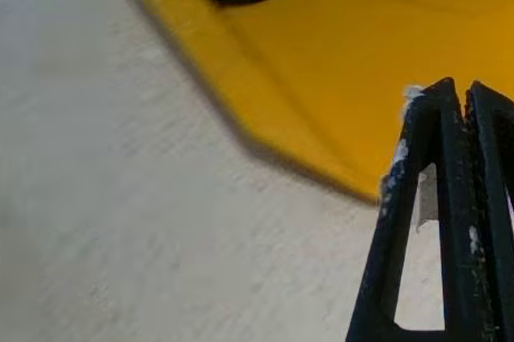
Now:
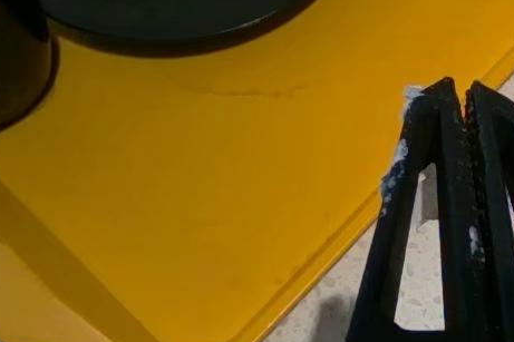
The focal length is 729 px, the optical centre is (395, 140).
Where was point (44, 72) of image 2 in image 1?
out of view
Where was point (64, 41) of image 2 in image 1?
out of view
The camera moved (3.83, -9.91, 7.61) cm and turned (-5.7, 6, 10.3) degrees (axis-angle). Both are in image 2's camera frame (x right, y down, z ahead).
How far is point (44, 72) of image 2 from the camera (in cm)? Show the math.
Match in image 1: out of view, so can't triangulate
Estimated depth ≈ 34.5 cm
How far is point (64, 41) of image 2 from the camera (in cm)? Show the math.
Match in image 1: out of view, so can't triangulate
Estimated depth ≈ 36.9 cm
